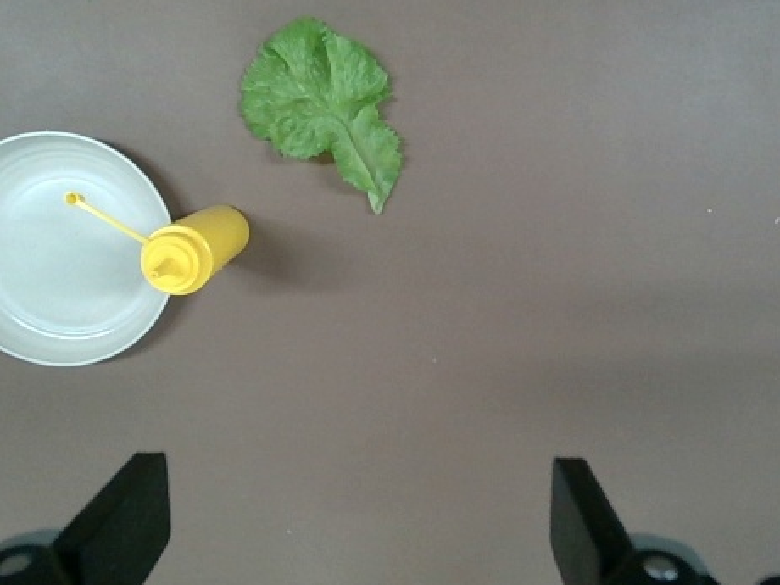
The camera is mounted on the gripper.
If you pull the yellow bottle at x=199, y=243 toward the centre of the photo, on which side of it are you, left or right?

Right.

Pulling a blind down over this picture from the top, which disappears first: the leaf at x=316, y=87 or the yellow bottle at x=199, y=243?

The leaf.

